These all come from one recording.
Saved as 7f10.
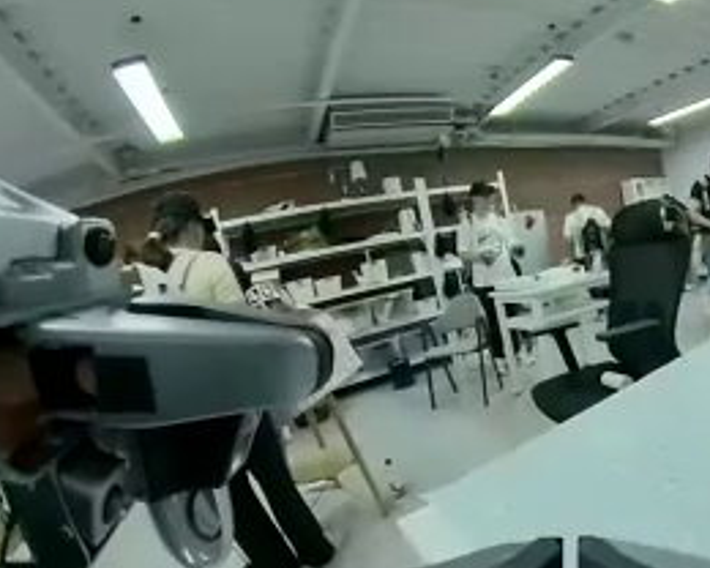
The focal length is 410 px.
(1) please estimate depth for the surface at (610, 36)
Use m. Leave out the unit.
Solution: 3.05
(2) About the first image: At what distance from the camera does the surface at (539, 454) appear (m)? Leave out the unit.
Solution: 0.47
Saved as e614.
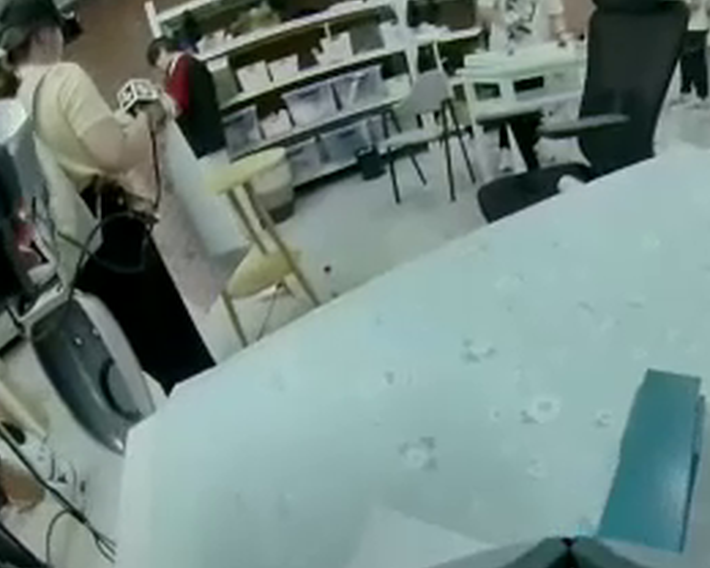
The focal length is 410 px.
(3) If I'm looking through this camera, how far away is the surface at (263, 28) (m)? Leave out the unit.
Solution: 3.64
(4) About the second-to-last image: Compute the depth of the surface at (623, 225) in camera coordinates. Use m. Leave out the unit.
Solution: 1.45
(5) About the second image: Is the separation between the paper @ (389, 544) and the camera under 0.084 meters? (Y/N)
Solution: N
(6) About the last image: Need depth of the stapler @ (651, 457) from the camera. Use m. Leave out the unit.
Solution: 0.12
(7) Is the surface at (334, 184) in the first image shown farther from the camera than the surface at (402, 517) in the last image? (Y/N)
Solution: Y
